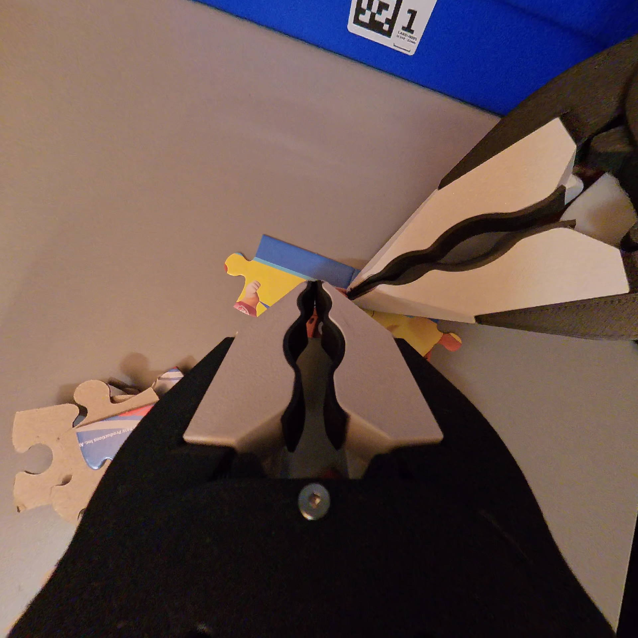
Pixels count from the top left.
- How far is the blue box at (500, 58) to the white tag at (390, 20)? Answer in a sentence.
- Measured in 3D, the distance from the blue box at (500, 58) to the white tag at (390, 20) is 6.2 cm.
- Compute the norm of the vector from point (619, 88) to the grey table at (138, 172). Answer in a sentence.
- The distance of point (619, 88) from the grey table at (138, 172) is about 20.3 cm.
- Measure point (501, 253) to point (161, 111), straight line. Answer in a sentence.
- Measured point to point, point (501, 253) and point (161, 111) are 19.2 cm apart.
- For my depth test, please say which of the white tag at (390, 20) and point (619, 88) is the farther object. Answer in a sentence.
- Of the two, the white tag at (390, 20) and point (619, 88), the farther is the white tag at (390, 20).
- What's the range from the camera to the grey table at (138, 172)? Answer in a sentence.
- The distance between the lens and the grey table at (138, 172) is 14.9 cm.
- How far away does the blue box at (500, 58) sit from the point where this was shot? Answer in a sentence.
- The range from the camera to the blue box at (500, 58) is 14.1 cm.
